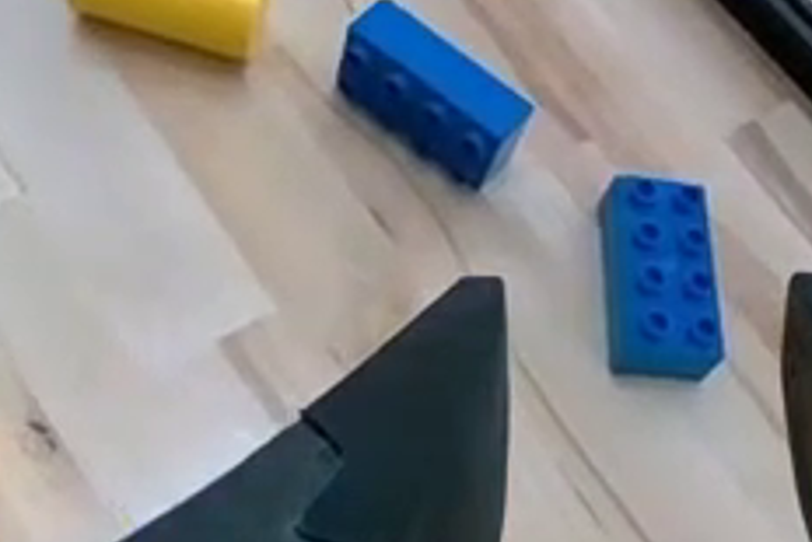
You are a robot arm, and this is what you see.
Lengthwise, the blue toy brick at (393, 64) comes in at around 7 cm.
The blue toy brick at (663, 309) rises 2 cm from the work surface.
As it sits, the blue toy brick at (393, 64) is 3 cm tall.
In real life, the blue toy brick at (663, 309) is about 6 cm long.
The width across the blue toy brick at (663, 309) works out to 3 cm.
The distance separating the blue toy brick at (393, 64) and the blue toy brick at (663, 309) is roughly 12 cm.
